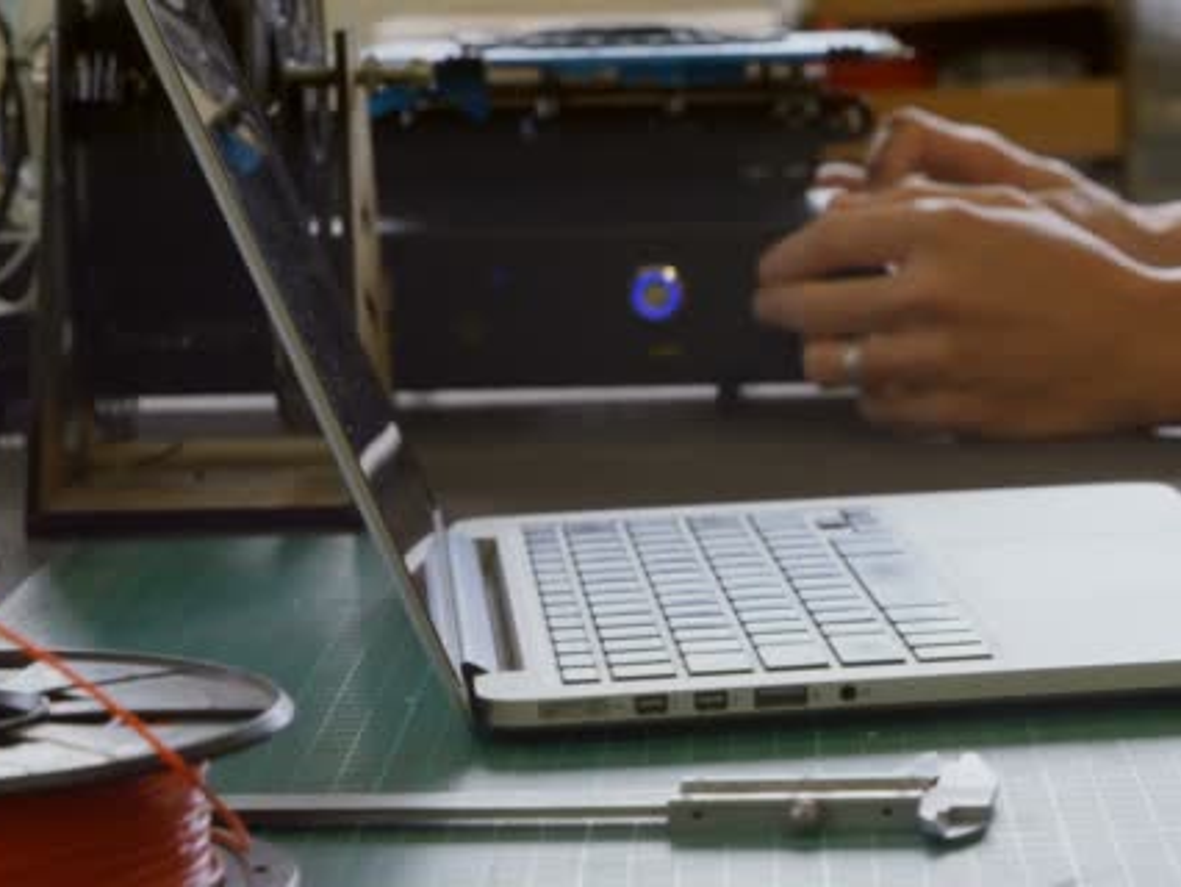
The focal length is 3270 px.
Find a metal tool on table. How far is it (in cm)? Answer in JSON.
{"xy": [688, 810], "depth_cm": 72.5}
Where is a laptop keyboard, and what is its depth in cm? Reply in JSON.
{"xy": [741, 594], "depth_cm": 82.9}
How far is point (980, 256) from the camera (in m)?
1.06
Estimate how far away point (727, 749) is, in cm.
77.0
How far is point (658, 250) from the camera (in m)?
1.09
